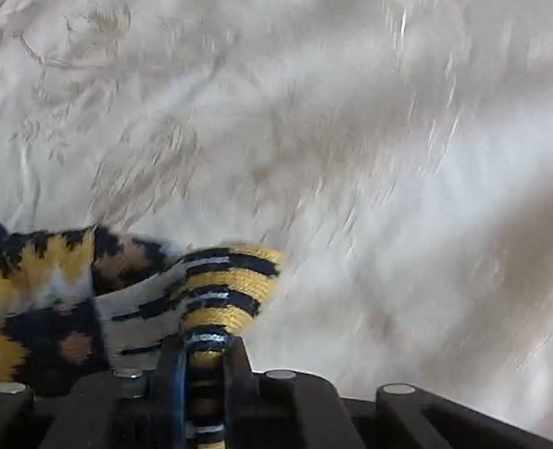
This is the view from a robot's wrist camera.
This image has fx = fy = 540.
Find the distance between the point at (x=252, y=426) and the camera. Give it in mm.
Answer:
The camera sees the point at (x=252, y=426) at a depth of 97 mm.
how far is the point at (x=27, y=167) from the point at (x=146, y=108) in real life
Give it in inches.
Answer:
The 3D distance between the point at (x=146, y=108) and the point at (x=27, y=167) comes to 2.5 in.
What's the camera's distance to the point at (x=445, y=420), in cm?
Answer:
The distance between the lens and the point at (x=445, y=420) is 8.3 cm.
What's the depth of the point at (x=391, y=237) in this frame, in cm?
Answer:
The point at (x=391, y=237) sits 19.0 cm from the camera.
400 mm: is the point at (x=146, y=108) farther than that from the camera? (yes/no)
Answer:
No
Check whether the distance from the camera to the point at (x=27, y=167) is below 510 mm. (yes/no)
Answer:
Yes
